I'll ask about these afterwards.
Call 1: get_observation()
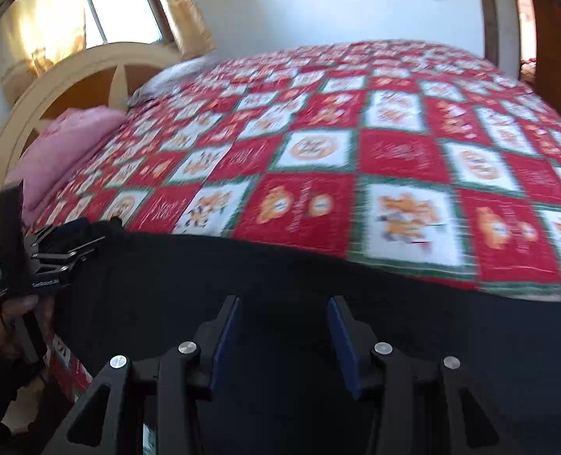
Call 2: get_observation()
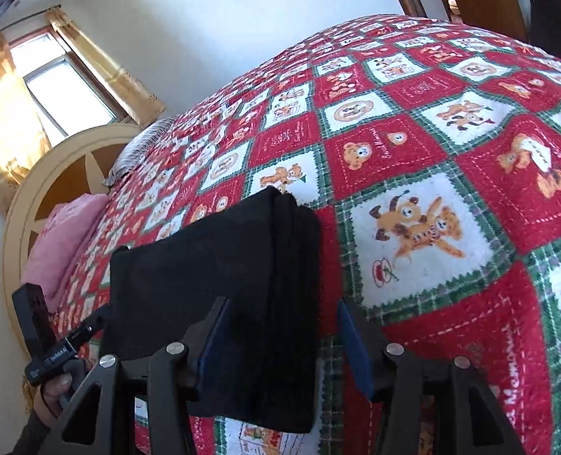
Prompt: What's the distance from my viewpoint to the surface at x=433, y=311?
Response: 8.7 centimetres

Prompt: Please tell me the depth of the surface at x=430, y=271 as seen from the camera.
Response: 9.9 centimetres

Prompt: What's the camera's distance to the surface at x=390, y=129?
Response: 19.5 centimetres

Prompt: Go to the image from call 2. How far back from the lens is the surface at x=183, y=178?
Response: 44.7 centimetres

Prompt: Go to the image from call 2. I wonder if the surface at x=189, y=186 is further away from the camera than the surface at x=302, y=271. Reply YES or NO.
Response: YES

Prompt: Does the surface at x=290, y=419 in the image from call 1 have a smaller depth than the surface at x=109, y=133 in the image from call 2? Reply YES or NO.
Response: YES

